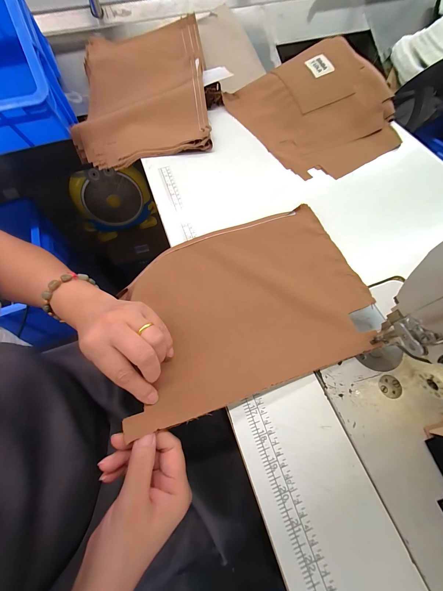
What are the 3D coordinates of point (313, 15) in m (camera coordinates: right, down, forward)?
(0.292, -0.886, 0.703)

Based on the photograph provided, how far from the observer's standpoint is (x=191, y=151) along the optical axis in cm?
43.3

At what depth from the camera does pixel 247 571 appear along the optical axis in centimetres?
65.8

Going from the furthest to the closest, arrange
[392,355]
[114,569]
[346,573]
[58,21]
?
[58,21] > [392,355] > [346,573] > [114,569]

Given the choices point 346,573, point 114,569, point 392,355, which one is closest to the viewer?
point 114,569

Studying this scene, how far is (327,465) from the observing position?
225 mm

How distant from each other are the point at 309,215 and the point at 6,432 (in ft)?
1.490

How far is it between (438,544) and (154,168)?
60.6cm

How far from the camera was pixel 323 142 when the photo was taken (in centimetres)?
43.0

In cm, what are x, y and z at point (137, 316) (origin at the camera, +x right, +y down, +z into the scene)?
(-8.7, 2.2, 23.0)

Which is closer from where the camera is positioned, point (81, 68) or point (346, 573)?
point (346, 573)

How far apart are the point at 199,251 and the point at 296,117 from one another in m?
0.365

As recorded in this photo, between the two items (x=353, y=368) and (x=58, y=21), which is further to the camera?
(x=58, y=21)

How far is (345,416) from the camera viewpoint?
244mm

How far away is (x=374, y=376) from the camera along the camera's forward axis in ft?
0.853

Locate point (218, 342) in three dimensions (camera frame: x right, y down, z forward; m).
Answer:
(-0.003, 0.059, 0.277)

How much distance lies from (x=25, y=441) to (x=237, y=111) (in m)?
0.654

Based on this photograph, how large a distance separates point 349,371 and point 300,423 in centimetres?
8.5

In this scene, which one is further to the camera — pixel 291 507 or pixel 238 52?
pixel 238 52

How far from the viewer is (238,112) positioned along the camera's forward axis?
1.608ft

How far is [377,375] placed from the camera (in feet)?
0.855

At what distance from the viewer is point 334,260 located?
12.99 inches

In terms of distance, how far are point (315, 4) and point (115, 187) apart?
84.7 centimetres
